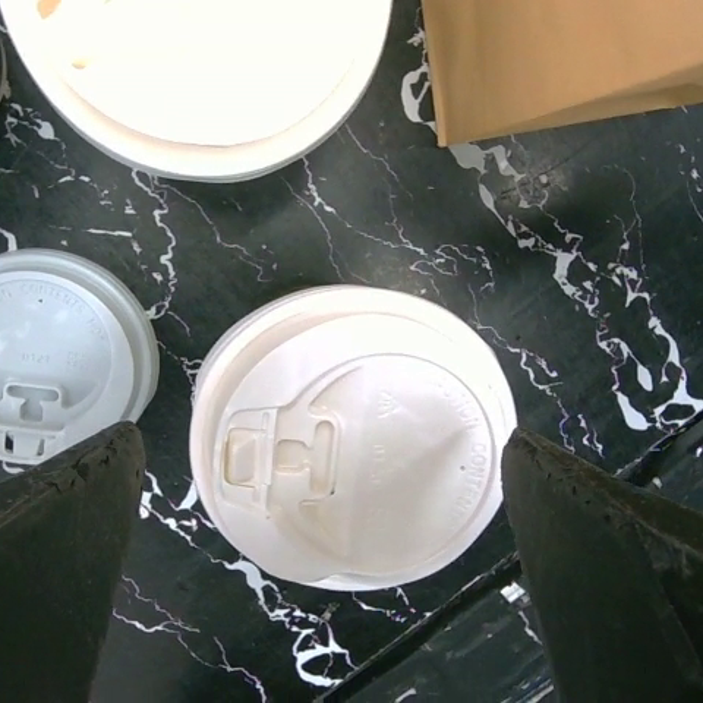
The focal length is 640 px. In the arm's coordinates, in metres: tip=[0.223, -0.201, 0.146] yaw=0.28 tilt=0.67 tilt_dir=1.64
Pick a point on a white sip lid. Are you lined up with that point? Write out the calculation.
White sip lid: pixel (38, 336)
Spot straight below the gripper: (315, 418)
Error right in the picture ~ -0.094 m
Error up in the picture ~ 0.004 m
Picture right, in the arm's axes = (cos(yaw), sin(yaw)) = (cos(0.28), sin(0.28)) = (0.961, 0.276)
Picture up, in the arm's axes = (-sin(yaw), cos(yaw)) = (-0.276, 0.961)
Move = error right * picture right + error up * picture up = -0.094 * (0.961, 0.276) + 0.004 * (-0.276, 0.961) = (-0.091, -0.022) m
Goal = tip + move = (0.223, -0.201) + (-0.091, -0.022) = (0.132, -0.223) m
Length of the move = sqrt((-0.091)**2 + (-0.022)**2) = 0.094 m
Lined up (within 0.02 m)? 0.094 >= 0.02, so no
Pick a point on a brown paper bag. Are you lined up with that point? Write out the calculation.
Brown paper bag: pixel (542, 65)
Spot straight below the gripper: (315, 418)
Error right in the picture ~ 0.064 m
Error up in the picture ~ 0.089 m
Picture right, in the arm's axes = (cos(yaw), sin(yaw)) = (cos(0.28), sin(0.28)) = (0.961, 0.276)
Picture up, in the arm's axes = (-sin(yaw), cos(yaw)) = (-0.276, 0.961)
Move = error right * picture right + error up * picture up = 0.064 * (0.961, 0.276) + 0.089 * (-0.276, 0.961) = (0.037, 0.103) m
Goal = tip + move = (0.223, -0.201) + (0.037, 0.103) = (0.260, -0.098) m
Length of the move = sqrt(0.037**2 + 0.103**2) = 0.109 m
Lined up (within 0.02 m)? 0.109 >= 0.02, so no
